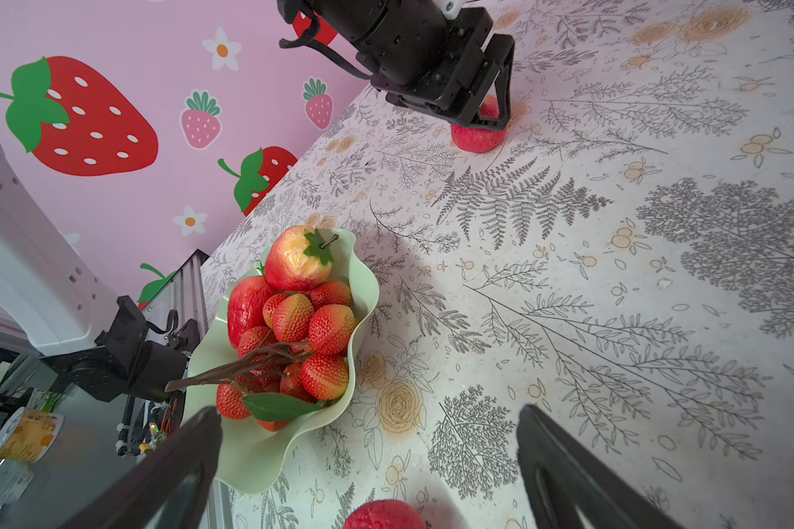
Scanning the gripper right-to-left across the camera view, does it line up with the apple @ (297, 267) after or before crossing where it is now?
After
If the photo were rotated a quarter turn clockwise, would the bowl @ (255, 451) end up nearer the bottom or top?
Top
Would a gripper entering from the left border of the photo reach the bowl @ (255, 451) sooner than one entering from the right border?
Yes
